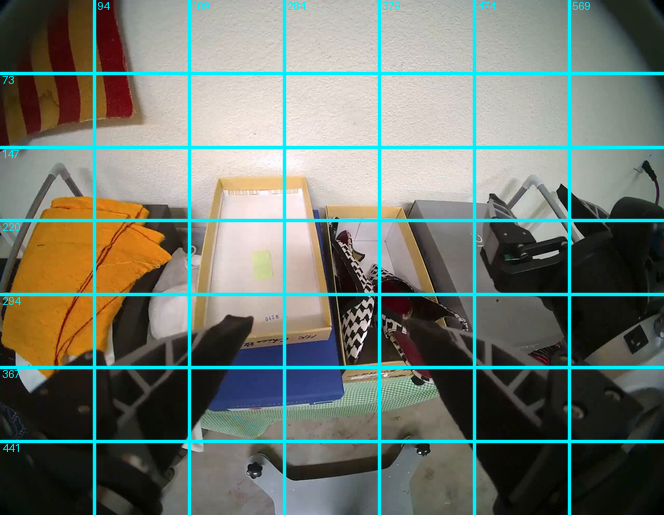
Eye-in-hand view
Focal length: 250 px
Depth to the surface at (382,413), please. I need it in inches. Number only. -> 43.6
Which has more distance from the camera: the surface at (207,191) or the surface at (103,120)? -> surface at (207,191)
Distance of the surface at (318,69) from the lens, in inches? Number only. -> 12.1
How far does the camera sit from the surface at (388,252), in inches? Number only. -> 20.2
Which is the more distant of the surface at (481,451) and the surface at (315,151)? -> surface at (315,151)
